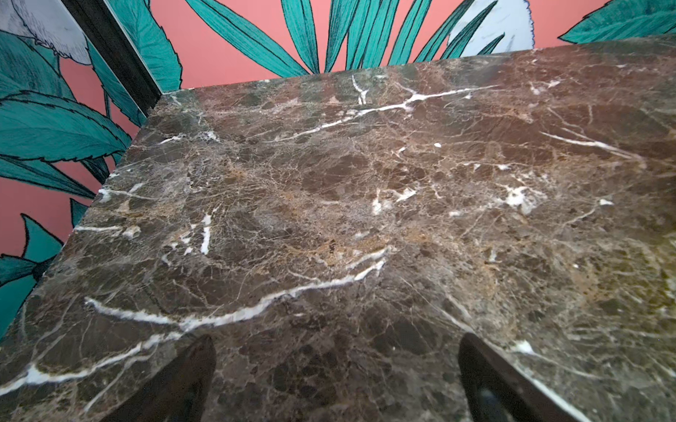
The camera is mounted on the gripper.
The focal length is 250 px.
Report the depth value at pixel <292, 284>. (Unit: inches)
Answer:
Around 6.7in.
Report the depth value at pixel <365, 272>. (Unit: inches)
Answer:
Around 6.7in.
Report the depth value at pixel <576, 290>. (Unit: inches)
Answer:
Around 6.1in.
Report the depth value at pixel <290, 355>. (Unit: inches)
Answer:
Around 5.8in.
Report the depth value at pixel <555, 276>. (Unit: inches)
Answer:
Around 6.3in.
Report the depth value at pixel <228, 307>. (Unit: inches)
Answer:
Around 6.5in.
